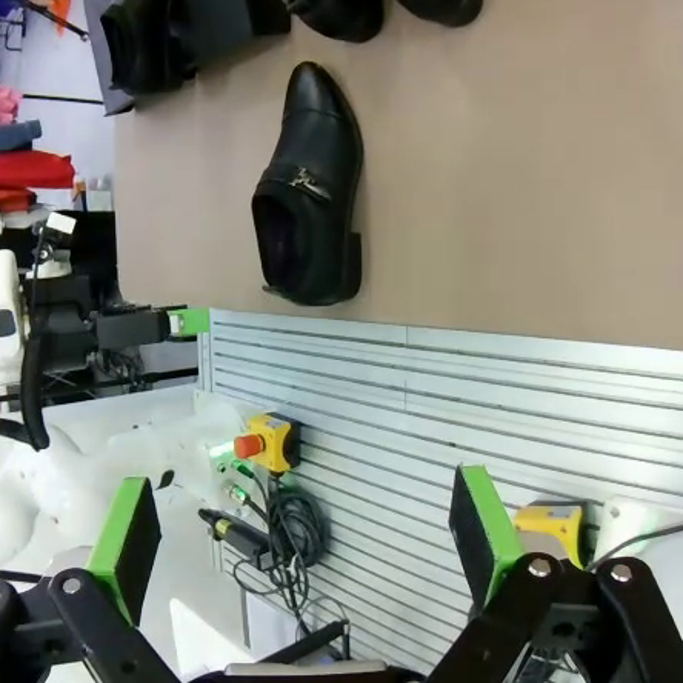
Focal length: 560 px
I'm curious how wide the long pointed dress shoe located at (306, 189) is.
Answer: approx. 0.10 m
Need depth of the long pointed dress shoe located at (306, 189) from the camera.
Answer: approx. 0.54 m
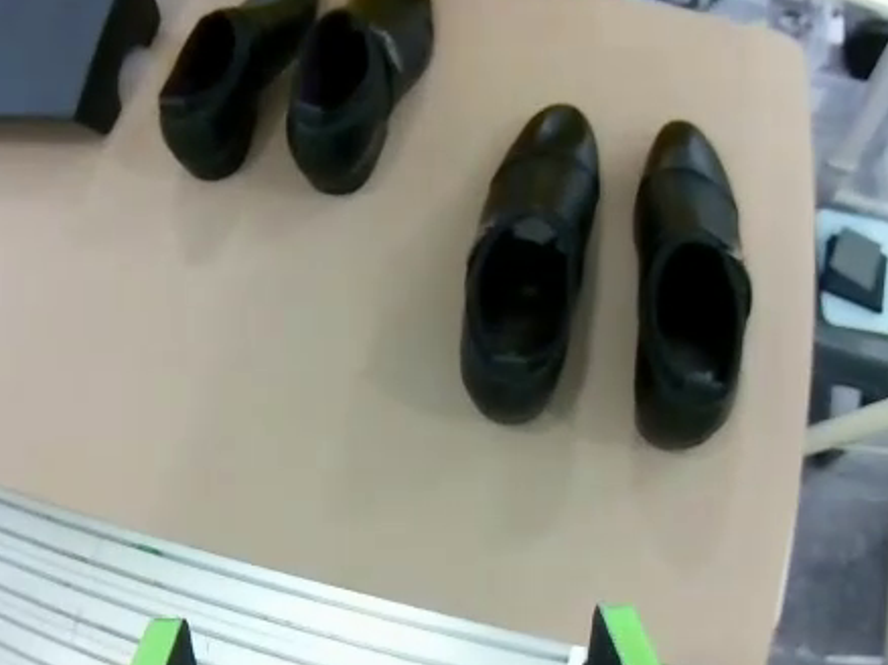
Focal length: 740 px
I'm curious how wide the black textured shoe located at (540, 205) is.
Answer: approx. 0.07 m
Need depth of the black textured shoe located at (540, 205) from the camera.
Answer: approx. 0.48 m
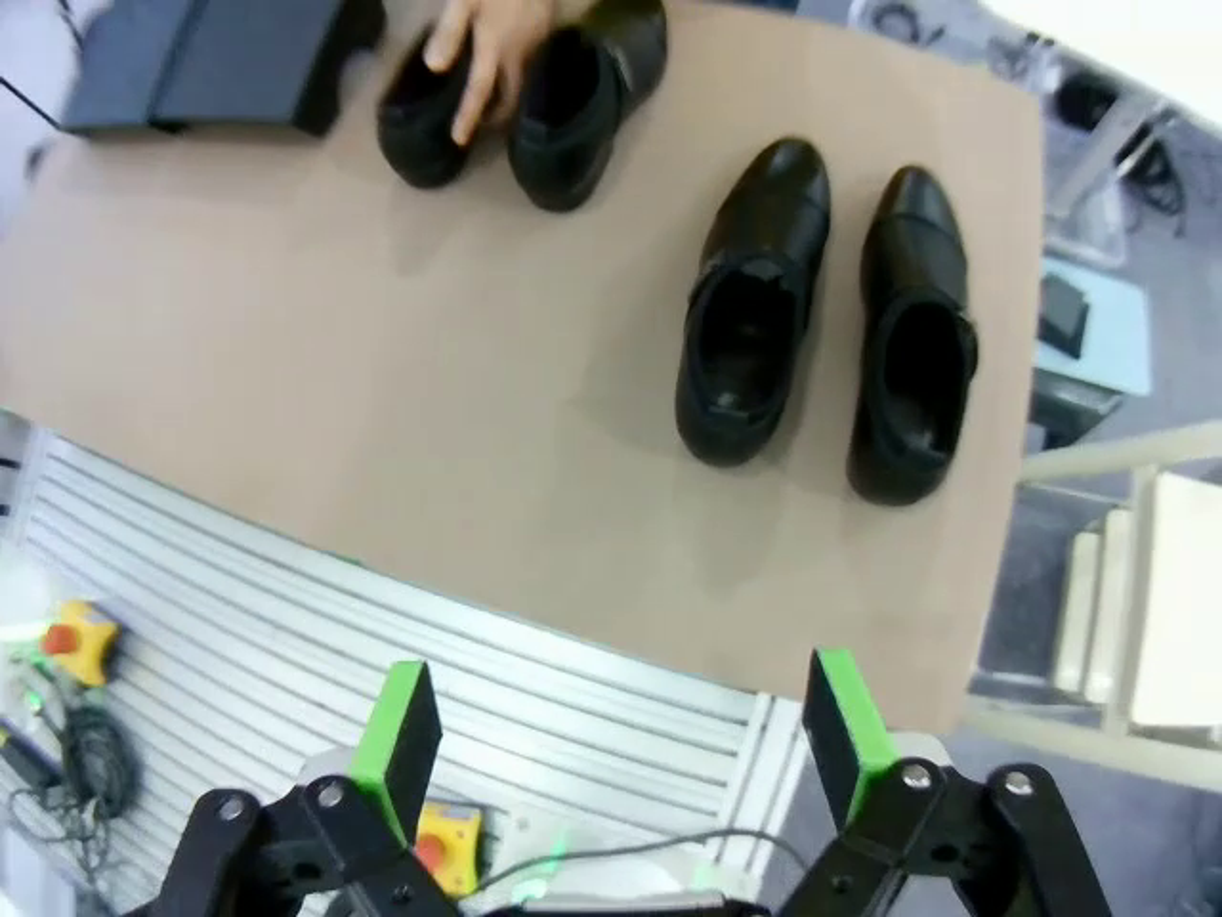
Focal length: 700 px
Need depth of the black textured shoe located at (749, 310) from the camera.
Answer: approx. 0.47 m
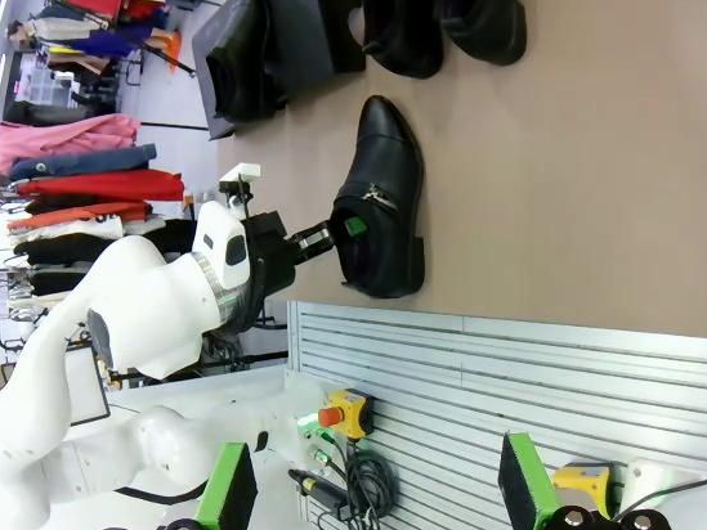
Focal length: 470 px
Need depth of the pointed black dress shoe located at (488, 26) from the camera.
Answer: approx. 0.40 m
